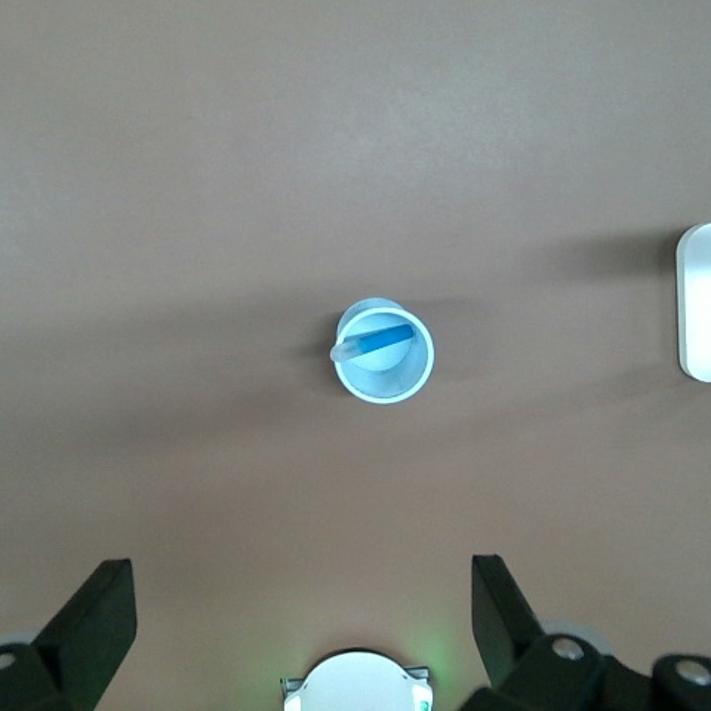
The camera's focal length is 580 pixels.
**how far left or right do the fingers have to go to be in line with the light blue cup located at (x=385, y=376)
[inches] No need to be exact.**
2 right

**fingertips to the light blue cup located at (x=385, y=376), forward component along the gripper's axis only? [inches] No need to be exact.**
16

